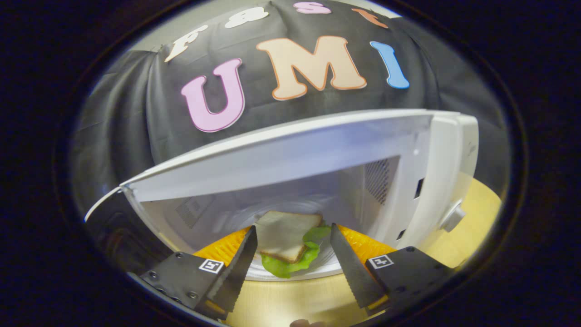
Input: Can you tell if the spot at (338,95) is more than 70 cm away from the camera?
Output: No.
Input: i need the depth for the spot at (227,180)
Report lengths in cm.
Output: 8.6 cm.
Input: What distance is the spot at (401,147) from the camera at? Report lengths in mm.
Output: 82 mm.
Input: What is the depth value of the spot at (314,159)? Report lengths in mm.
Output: 83 mm.
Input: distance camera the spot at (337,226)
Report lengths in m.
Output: 0.131 m.
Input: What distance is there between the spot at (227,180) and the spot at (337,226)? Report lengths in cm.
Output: 11.6 cm.
